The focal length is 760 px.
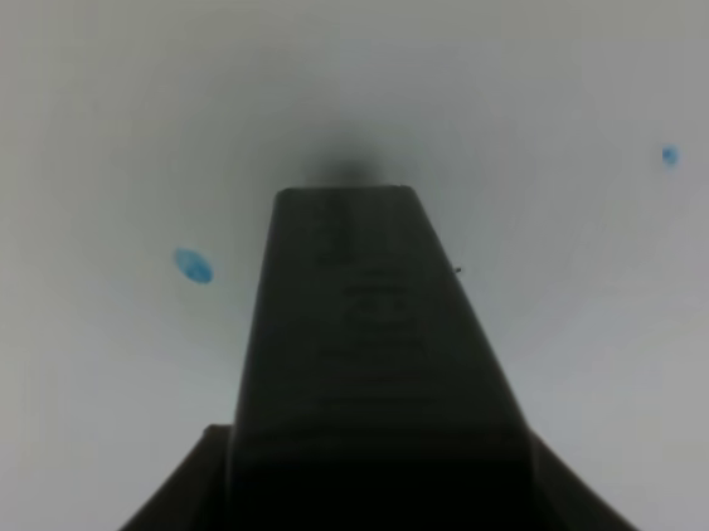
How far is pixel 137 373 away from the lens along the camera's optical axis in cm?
19.3

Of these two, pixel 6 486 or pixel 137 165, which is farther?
pixel 6 486

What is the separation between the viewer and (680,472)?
8.83 inches

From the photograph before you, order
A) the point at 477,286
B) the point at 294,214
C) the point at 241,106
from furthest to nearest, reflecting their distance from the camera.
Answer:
the point at 477,286
the point at 241,106
the point at 294,214

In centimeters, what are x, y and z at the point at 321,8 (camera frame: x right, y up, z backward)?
(-0.7, 5.5, -16.4)

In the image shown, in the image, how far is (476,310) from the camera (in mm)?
197

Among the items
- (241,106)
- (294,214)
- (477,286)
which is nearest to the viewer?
(294,214)

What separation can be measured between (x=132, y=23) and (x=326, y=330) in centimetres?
9.5

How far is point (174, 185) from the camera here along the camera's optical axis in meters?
0.17

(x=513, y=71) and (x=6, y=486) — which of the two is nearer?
(x=513, y=71)

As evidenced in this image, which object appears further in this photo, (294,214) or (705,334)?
(705,334)

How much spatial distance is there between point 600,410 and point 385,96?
10.6cm

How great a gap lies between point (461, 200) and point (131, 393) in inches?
3.78

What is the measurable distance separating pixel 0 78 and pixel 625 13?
13.6 cm

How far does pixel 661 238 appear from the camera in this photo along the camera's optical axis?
0.19 m

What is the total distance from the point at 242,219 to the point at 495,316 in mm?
69

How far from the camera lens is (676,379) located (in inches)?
8.32

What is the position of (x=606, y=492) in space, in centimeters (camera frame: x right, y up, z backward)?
(7.2, -6.5, -22.4)

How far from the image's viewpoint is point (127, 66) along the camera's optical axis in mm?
164

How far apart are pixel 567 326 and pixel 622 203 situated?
0.04 metres

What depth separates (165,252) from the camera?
18.1 cm

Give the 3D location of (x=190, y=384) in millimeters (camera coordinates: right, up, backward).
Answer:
(-42, -30, -196)

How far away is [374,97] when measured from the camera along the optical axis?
0.17 meters
